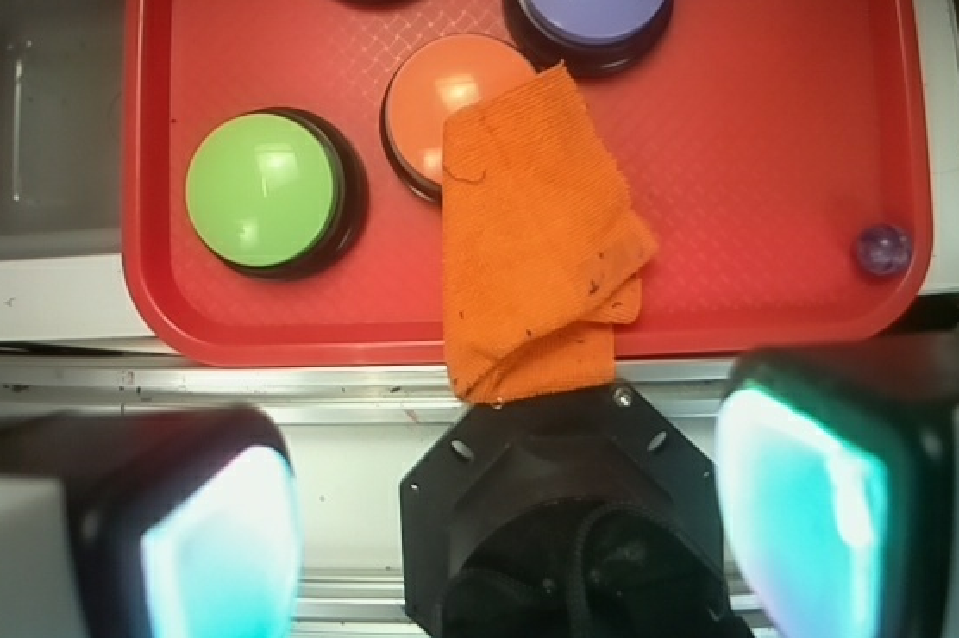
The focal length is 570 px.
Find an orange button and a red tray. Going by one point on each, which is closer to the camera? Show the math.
Orange button: at (440, 100), depth ≈ 25.6 cm
Red tray: at (764, 161), depth ≈ 29.3 cm
Compare the depths: 25.6 < 29.3
Closer to the camera: orange button
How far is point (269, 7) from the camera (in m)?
0.292
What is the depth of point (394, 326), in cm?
28.5
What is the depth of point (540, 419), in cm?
25.9
